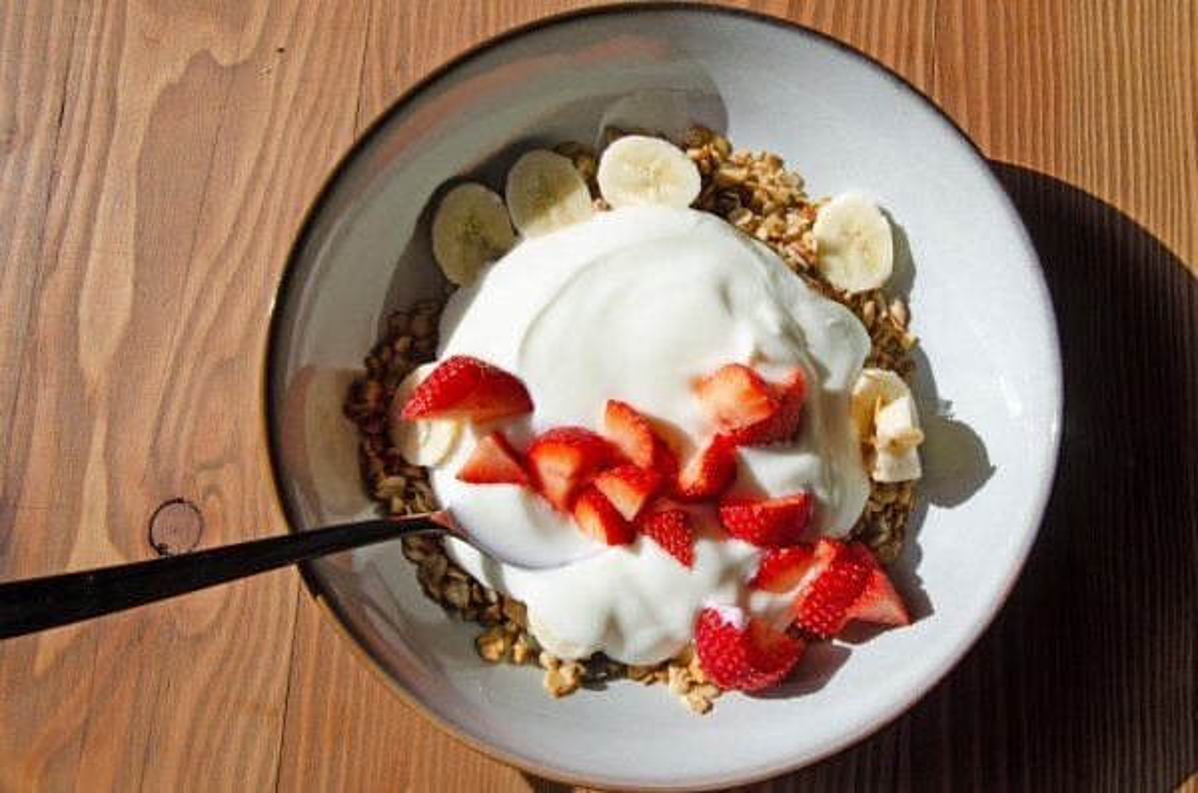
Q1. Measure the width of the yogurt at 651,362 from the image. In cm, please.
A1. The yogurt at 651,362: about 11.9 cm.

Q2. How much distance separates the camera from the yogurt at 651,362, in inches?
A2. Its depth is about 20.1 in.

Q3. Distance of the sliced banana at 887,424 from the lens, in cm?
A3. Looks like 51.6 cm.

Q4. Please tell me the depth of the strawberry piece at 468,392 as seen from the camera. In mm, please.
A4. The strawberry piece at 468,392 sits about 497 mm away.

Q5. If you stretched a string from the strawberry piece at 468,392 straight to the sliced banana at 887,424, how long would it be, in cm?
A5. Straight line: 11.5 cm.

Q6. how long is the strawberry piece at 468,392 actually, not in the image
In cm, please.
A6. 3.2 cm, roughly.

